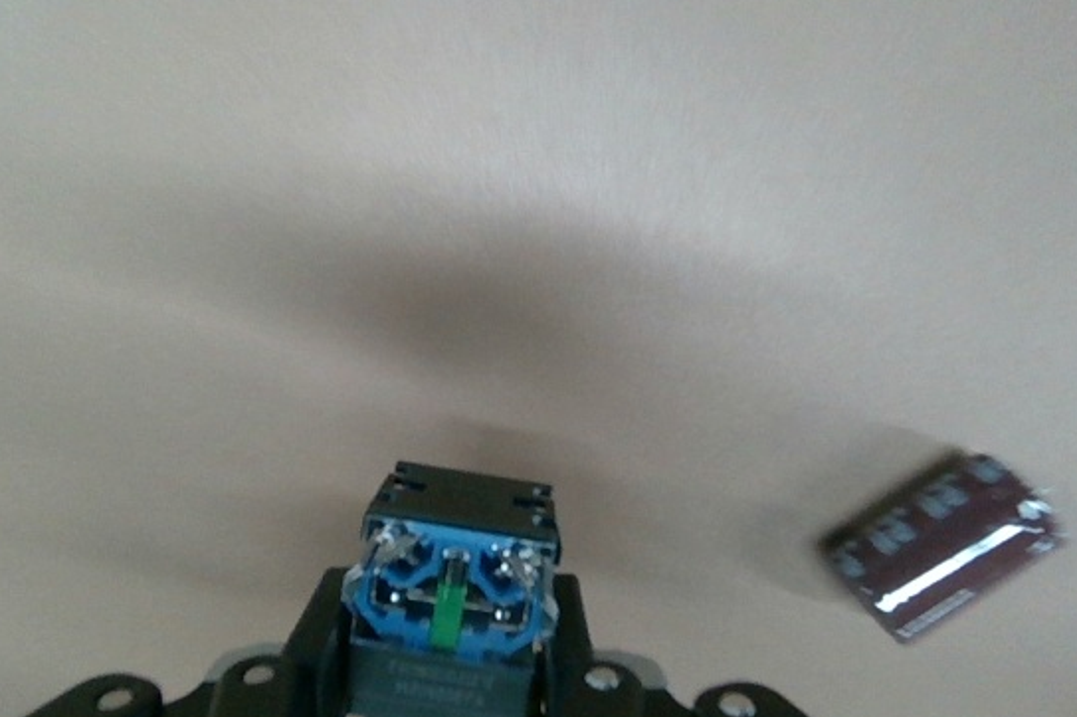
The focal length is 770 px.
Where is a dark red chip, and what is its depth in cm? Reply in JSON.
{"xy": [947, 545], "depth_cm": 20.2}
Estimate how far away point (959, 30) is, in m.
0.203
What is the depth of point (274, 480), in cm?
22.9
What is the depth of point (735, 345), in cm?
21.8
